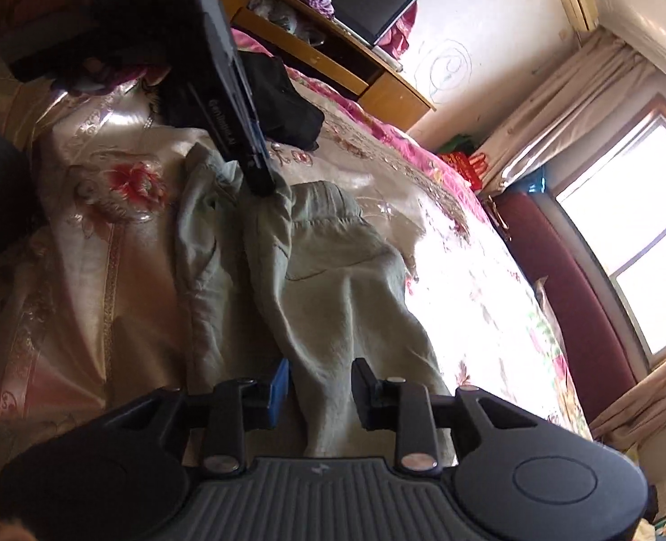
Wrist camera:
Less than 8 cm from the camera: is that where pixel [184, 76] is? Answer in JSON.
Answer: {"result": false}
what is distance of the pant leg at [338, 308] to the camera
Answer in cm. Answer in JSON.
Answer: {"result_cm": 19.5}
which one is more distant pixel [233, 211] or pixel [67, 195]
Answer in JSON.
Answer: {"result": "pixel [233, 211]"}
